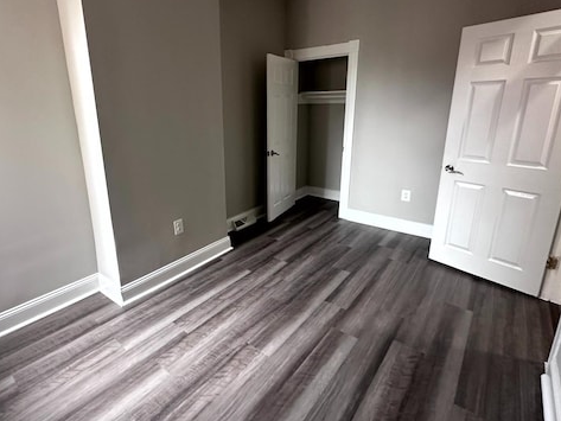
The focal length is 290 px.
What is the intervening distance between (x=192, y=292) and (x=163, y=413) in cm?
95

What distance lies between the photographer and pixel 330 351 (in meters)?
1.87

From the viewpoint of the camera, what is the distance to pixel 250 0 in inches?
119

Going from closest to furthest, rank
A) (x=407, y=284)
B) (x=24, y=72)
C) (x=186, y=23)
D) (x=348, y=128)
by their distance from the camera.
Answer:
(x=24, y=72)
(x=186, y=23)
(x=407, y=284)
(x=348, y=128)

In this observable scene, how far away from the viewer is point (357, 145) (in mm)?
3561

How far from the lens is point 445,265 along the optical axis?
2898 millimetres

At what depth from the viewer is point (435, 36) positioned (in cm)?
286

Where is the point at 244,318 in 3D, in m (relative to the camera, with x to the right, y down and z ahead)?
(-0.26, 0.73, 2.09)

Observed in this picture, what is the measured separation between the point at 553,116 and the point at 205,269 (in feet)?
9.20

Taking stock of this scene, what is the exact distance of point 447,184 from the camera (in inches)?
107

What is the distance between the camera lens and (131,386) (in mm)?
1558

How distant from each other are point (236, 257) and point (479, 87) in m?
2.46

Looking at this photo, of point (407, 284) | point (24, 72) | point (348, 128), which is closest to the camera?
point (24, 72)

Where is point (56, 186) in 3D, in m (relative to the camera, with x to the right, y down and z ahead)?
(-1.56, -0.17, 1.85)

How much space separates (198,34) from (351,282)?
2389 mm

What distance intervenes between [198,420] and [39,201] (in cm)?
165

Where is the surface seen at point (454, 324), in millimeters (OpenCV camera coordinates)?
(1126, 734, 2177)

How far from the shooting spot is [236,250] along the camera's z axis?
3.01 m

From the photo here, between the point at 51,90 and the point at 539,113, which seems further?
the point at 539,113

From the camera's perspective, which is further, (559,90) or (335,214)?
(335,214)

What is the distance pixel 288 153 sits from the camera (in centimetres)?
387

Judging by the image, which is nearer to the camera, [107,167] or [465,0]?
[107,167]

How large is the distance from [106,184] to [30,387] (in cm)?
117
